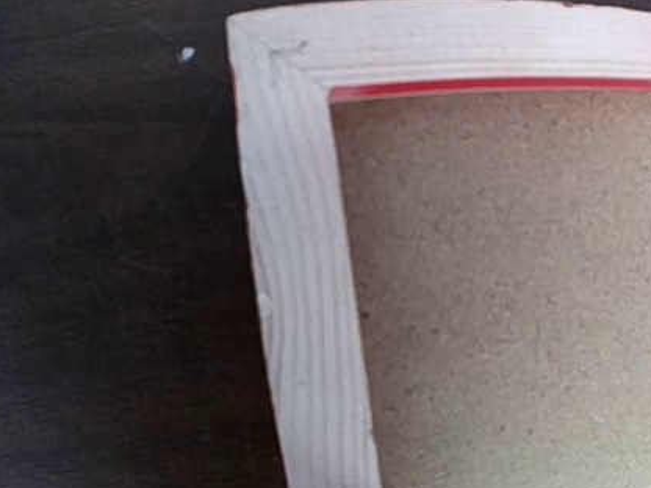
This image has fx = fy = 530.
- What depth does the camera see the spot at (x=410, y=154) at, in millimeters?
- 99 millimeters
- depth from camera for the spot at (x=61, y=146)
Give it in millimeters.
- 98 millimeters
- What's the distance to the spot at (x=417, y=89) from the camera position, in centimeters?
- 9.6 centimeters
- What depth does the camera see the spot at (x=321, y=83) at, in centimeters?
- 8.7 centimeters
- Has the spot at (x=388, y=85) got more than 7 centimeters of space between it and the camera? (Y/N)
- Y
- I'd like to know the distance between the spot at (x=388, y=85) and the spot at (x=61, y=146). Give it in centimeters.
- 6.6 centimeters
